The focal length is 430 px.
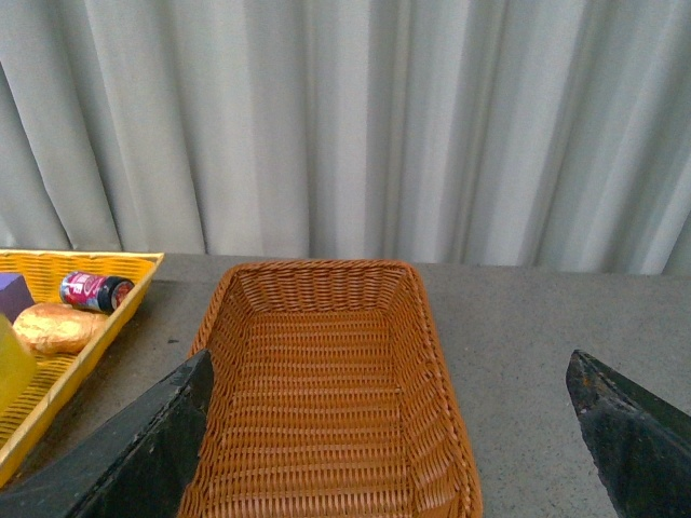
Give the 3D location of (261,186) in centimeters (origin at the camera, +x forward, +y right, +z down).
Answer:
(61.8, -12.1, -11.2)

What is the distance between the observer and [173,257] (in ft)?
2.29

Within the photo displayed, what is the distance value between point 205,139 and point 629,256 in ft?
2.24

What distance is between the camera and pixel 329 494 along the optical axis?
341 millimetres

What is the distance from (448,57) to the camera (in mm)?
550

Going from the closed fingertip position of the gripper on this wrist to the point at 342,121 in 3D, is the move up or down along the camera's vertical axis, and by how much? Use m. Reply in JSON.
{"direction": "up", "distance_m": 0.216}

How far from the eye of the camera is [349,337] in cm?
50.8

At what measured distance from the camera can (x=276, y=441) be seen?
382mm

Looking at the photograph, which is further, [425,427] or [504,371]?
[504,371]

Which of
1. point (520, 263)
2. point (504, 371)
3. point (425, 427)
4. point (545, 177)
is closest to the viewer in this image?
point (425, 427)

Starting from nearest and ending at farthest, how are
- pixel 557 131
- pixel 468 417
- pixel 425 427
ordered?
pixel 425 427 < pixel 468 417 < pixel 557 131

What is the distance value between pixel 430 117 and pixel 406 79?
0.06 meters

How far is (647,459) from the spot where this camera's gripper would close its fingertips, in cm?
5.3

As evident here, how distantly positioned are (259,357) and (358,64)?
0.38 meters

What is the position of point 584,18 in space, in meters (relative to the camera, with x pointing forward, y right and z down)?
(0.507, 0.284, -0.293)

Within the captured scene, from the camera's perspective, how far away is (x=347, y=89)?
55.7 cm

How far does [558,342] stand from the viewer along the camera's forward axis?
0.52m

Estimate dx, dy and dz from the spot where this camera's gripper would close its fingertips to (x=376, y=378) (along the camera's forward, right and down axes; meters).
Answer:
(0.351, 0.024, 0.097)

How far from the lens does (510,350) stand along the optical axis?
0.51 metres

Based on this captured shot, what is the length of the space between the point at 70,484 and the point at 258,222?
62.0 centimetres

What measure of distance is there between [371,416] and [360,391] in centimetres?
3.4

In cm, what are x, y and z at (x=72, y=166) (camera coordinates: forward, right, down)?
(61.4, -39.3, -14.1)

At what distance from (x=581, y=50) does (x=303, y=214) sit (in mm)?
427

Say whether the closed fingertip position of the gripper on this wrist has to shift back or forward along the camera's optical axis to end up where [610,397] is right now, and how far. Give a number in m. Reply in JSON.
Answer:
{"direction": "back", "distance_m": 0.018}

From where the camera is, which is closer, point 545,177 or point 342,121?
point 342,121

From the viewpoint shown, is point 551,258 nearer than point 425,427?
No

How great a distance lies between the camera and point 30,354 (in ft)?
1.49
